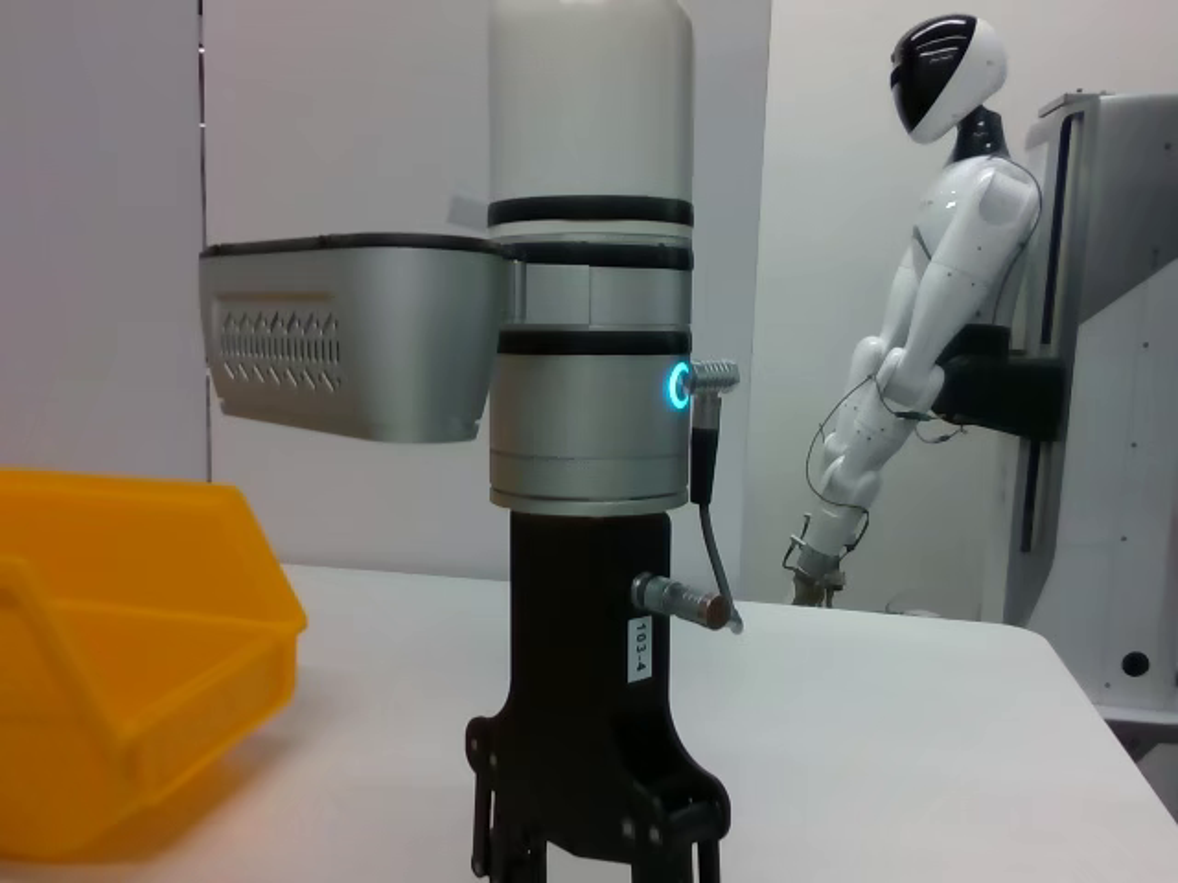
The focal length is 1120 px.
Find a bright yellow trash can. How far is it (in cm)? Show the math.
Pixel: (127, 644)
Endpoints: (153, 481), (153, 845)
Size in the image = 845 - 481 = 364 px
Real size ≈ 16.5 cm
Depth = focal length * real size / size in the image = 1120 * 16.5 / 364 = 50.8 cm
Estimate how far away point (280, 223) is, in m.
0.815
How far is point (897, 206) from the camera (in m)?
2.436
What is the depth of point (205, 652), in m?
0.519
